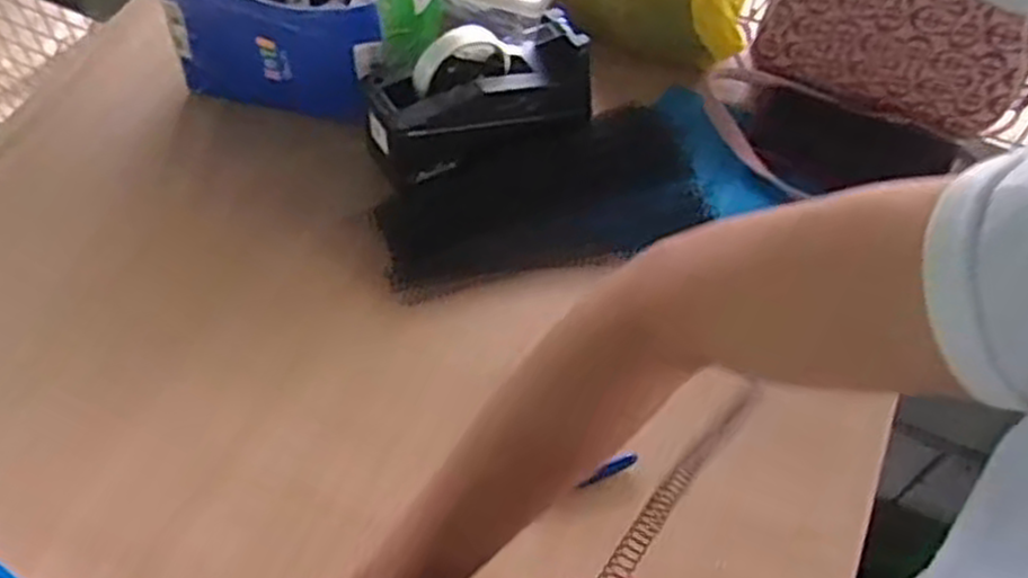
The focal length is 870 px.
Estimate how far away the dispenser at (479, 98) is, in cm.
78.3
